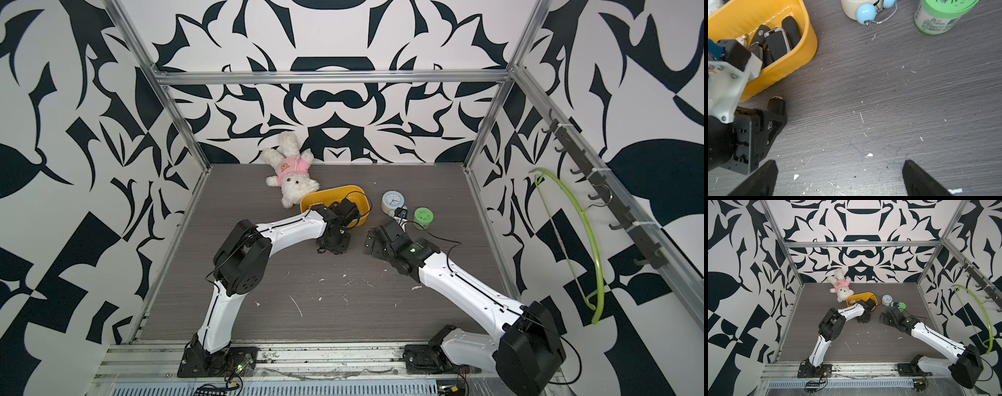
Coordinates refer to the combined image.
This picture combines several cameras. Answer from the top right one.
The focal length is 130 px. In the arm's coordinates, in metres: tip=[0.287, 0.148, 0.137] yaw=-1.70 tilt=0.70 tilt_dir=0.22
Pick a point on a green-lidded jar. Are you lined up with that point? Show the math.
Green-lidded jar: pixel (945, 4)
Going straight down, the gripper lands at: (866, 138)
Gap right in the picture ~ 0.111 m
Gap up in the picture ~ 0.167 m
Picture right, in the arm's axes = (cos(yaw), sin(yaw)) = (cos(-1.70), sin(-1.70)) = (-0.129, -0.992)
Picture up, in the arm's axes = (-sin(yaw), cos(yaw)) = (0.992, -0.129)
Move = gap right * picture right + gap up * picture up = 0.111 * (-0.129, -0.992) + 0.167 * (0.992, -0.129) = (0.151, -0.132) m
New position = tip + move = (0.287, 0.148) + (0.151, -0.132) = (0.438, 0.016) m
Distance to move = sqrt(0.151**2 + (-0.132)**2) = 0.201 m
Lined up (within 0.02 m)? 0.201 >= 0.02, so no
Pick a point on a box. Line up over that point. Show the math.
Box: pixel (760, 0)
Going straight down, the gripper lands at: (866, 138)
Gap right in the picture ~ -0.189 m
Gap up in the picture ~ 0.237 m
Picture right, in the arm's axes = (cos(yaw), sin(yaw)) = (cos(-1.70), sin(-1.70)) = (-0.129, -0.992)
Picture up, in the arm's axes = (-sin(yaw), cos(yaw)) = (0.992, -0.129)
Move = gap right * picture right + gap up * picture up = -0.189 * (-0.129, -0.992) + 0.237 * (0.992, -0.129) = (0.259, 0.157) m
New position = tip + move = (0.287, 0.148) + (0.259, 0.157) = (0.546, 0.305) m
Distance to move = sqrt(0.259**2 + 0.157**2) = 0.303 m
Lined up before moving (within 0.02 m)? 0.303 >= 0.02, so no
